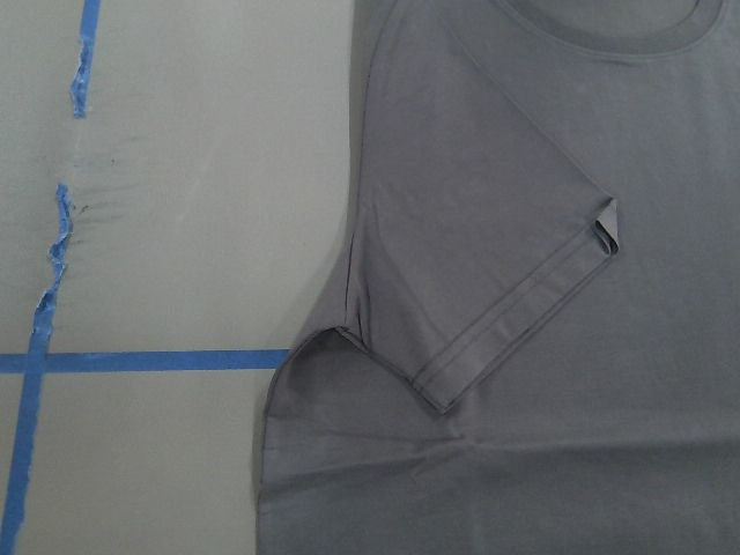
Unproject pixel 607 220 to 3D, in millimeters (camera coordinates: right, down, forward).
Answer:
(145, -37, 328)

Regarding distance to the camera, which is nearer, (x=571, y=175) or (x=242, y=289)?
(x=242, y=289)

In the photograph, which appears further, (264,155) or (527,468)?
(264,155)

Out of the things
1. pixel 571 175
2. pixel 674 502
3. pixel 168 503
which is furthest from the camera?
pixel 571 175

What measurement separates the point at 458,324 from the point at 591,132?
0.16 m

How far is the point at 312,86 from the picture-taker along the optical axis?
1.112 feet

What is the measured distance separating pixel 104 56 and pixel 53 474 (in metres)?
0.24

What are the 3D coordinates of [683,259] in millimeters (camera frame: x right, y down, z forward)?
(191, -13, 327)

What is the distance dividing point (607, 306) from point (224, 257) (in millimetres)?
220

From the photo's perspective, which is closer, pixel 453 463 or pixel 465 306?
pixel 453 463

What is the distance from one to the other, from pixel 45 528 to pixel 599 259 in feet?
1.06

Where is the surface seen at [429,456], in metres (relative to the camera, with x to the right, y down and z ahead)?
(0.030, 0.090, 0.276)

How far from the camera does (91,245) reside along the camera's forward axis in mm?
294

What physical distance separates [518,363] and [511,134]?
146mm

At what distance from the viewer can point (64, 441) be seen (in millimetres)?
263

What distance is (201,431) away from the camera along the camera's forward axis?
0.887 feet

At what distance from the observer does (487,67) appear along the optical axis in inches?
14.05

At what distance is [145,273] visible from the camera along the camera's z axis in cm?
29.2

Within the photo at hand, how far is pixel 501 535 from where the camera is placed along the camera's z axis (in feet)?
0.88

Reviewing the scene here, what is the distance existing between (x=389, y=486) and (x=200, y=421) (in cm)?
10.0

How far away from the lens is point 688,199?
34.1 centimetres

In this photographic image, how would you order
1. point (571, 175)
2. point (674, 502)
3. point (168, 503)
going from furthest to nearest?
point (571, 175) → point (674, 502) → point (168, 503)

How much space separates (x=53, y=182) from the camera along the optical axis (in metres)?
0.30
